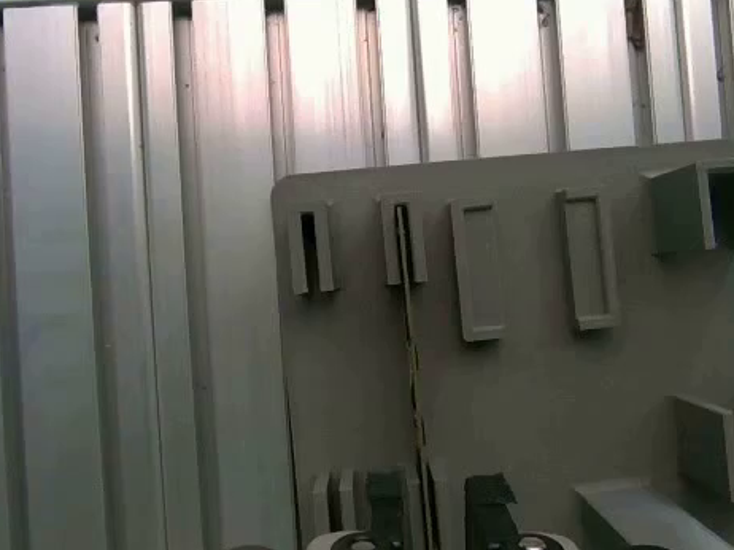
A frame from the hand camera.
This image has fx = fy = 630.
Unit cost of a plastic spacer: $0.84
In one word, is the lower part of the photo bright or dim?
Dim
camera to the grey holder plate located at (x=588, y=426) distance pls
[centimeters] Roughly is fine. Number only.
26
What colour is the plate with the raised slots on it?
The plate with the raised slots is grey.
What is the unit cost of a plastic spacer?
$0.84 each
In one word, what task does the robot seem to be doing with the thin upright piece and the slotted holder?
Insertion
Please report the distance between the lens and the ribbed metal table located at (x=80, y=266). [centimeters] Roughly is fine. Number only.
27
